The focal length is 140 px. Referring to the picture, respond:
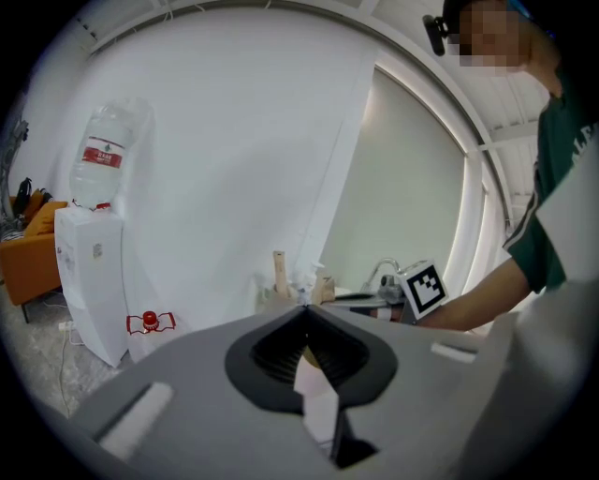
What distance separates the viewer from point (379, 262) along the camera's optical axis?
0.574 meters

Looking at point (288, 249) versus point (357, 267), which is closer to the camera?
point (288, 249)

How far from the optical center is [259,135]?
19.35 inches

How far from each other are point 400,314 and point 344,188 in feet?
2.300

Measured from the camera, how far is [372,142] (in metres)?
0.734

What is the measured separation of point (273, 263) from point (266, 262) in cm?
3.1

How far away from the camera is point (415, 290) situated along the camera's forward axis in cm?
15.2

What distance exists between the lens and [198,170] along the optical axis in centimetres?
46.6

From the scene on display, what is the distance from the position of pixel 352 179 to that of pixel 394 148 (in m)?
0.446

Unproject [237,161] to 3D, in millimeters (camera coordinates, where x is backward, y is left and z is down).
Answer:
(-491, 251, -300)

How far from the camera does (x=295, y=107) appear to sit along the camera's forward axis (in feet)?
1.628

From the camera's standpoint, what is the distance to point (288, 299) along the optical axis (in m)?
0.372

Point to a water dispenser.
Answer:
[90,282]

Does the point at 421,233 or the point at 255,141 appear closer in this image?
the point at 255,141

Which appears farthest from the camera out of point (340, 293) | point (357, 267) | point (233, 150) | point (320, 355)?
point (357, 267)

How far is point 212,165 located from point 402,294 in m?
0.693

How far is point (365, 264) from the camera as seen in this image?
2.684ft

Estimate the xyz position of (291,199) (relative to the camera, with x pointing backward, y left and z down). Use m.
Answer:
(-0.543, 0.037, -0.151)
